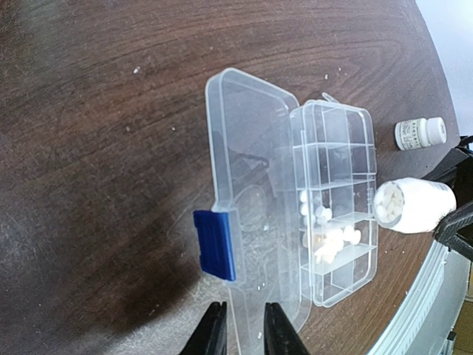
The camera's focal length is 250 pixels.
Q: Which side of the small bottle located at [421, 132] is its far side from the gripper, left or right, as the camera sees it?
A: right
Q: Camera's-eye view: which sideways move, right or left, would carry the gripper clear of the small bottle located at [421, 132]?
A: left
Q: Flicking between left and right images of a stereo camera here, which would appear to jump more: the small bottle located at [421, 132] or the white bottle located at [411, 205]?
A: the white bottle
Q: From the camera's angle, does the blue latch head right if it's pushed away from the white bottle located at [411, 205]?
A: no
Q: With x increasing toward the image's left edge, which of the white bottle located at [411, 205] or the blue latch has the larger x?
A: the blue latch
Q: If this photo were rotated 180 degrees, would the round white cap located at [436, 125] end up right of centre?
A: no
